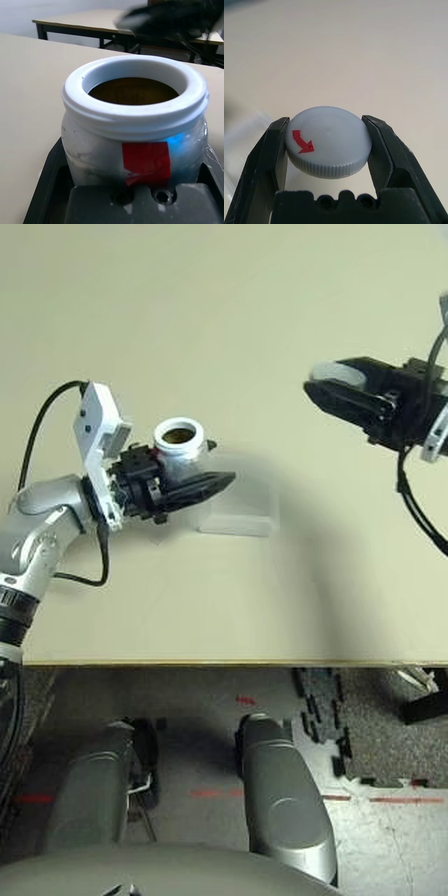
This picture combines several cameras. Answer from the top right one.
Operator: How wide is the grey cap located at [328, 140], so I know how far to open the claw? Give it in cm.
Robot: I'd say 4.9 cm.
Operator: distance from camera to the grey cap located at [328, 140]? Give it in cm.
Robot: It's about 10.3 cm away.
